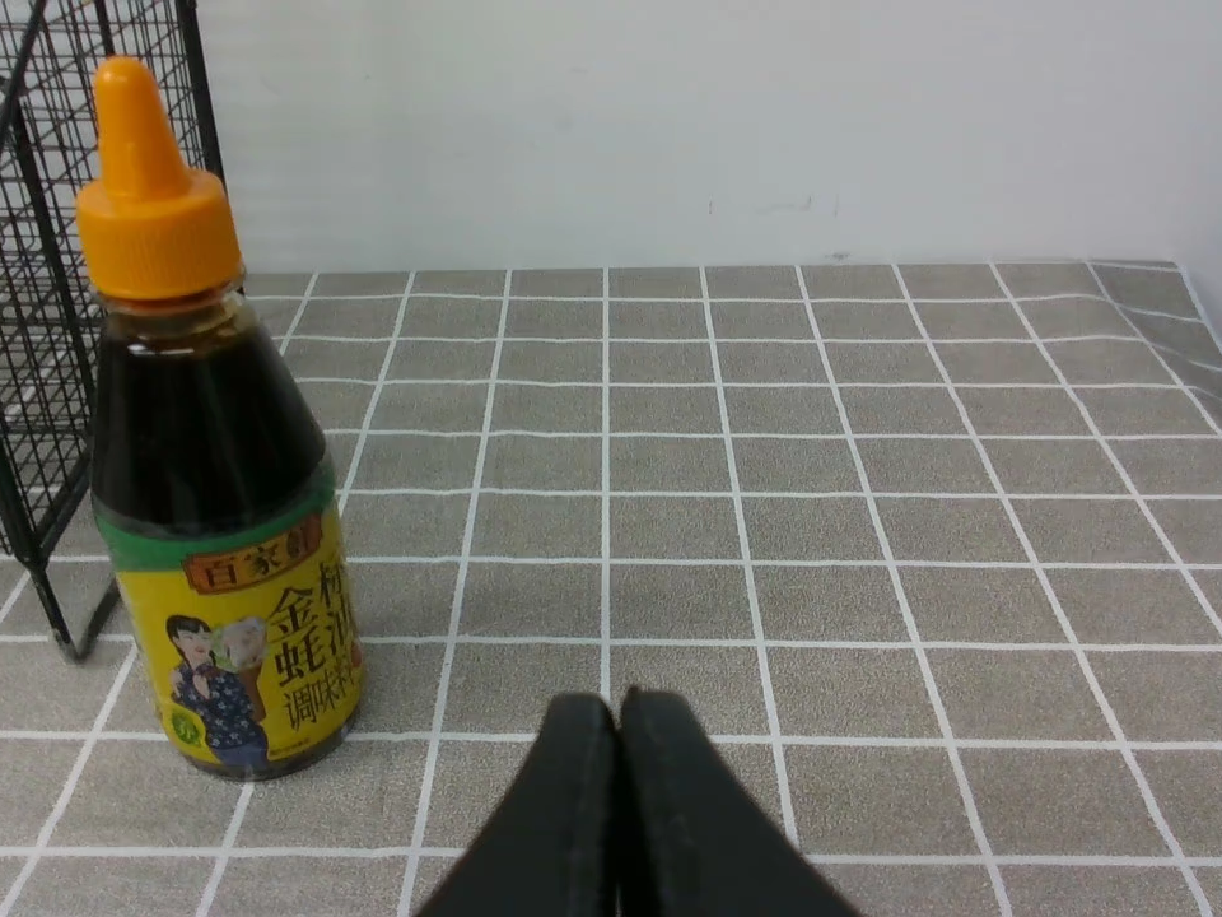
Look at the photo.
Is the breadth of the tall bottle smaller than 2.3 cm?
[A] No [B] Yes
A
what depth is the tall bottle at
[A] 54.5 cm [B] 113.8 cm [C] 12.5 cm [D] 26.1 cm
D
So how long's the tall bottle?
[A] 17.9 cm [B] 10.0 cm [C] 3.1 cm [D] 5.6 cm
A
